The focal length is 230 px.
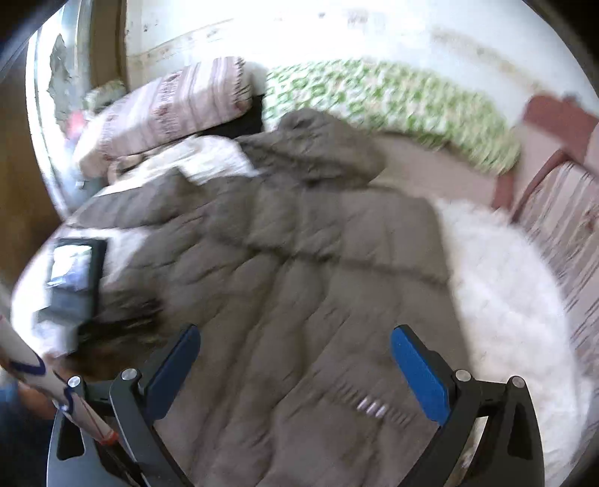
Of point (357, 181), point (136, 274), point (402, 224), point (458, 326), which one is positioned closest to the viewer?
point (458, 326)

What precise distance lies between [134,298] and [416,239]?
40.4 cm

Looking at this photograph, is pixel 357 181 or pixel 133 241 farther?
pixel 357 181

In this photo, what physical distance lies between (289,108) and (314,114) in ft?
0.47

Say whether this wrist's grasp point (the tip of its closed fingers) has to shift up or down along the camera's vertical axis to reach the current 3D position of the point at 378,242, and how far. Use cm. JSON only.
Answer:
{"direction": "up", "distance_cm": 5.8}

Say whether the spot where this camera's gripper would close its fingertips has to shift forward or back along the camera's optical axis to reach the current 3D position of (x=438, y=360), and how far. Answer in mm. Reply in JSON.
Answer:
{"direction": "back", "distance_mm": 57}

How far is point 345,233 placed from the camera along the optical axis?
1.098 feet

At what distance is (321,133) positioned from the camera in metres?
0.41

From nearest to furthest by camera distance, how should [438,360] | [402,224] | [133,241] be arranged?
[438,360], [402,224], [133,241]

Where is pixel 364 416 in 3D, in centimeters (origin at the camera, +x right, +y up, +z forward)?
(6.0, -14.0, 16.3)

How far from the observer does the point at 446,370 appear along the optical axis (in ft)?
0.22

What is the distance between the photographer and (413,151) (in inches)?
19.44

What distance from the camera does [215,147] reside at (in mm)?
620

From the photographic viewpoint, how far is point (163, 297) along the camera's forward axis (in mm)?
254

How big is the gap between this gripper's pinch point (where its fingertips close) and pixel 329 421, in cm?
11.1

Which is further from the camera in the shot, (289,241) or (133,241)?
(133,241)

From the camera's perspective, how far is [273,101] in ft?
1.66

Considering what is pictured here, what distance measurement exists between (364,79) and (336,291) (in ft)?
1.66

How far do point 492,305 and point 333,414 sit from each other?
1.069 ft

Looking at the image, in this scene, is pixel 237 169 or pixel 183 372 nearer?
pixel 183 372

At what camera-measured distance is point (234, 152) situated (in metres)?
0.60

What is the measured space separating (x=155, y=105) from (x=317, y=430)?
88.2 centimetres

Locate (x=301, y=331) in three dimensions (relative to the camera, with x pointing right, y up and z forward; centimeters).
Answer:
(0.6, -7.7, 23.5)

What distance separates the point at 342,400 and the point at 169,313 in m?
0.21

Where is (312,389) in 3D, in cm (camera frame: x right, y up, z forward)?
(1.5, -12.0, 18.6)

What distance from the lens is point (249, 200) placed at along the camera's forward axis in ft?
1.21

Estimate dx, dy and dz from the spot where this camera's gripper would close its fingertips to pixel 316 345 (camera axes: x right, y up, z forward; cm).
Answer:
(2.0, -5.2, 9.4)
